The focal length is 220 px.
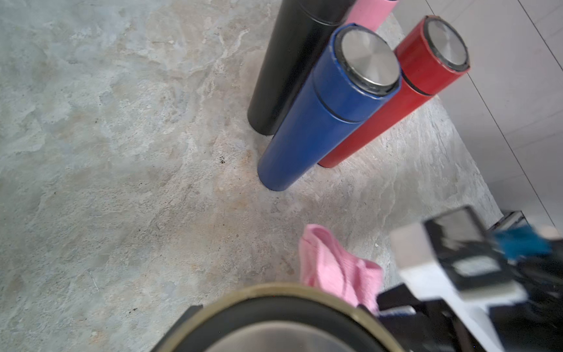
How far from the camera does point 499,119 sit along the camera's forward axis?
0.540m

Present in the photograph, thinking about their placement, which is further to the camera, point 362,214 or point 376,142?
point 376,142

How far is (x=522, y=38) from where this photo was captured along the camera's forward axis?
482mm

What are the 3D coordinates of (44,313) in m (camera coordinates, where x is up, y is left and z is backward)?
(-0.135, 0.249, -0.216)

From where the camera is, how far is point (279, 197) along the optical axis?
0.348 meters

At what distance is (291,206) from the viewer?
35.0 cm

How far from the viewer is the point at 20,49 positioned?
0.288 metres

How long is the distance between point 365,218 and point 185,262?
0.300 meters

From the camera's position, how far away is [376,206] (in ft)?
1.341

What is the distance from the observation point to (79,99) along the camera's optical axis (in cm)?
29.3

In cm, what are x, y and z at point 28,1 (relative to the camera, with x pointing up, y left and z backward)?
(22.9, 35.2, -31.1)

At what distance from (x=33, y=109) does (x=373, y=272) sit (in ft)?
1.401

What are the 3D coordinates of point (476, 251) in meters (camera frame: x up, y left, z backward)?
(-0.034, -0.093, -0.104)

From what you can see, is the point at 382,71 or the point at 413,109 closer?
the point at 382,71

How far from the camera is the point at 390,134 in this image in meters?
0.481

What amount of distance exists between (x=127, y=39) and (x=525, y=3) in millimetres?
748

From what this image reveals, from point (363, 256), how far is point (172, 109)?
0.379m

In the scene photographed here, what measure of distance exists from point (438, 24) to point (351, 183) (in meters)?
0.240

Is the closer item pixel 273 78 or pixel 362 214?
pixel 273 78

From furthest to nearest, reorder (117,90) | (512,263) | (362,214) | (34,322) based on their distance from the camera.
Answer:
(362,214)
(117,90)
(34,322)
(512,263)

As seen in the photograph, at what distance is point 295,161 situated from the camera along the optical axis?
258 mm

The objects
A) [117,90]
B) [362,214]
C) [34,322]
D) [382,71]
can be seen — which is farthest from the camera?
[362,214]

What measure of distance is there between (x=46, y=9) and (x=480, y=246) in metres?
0.539
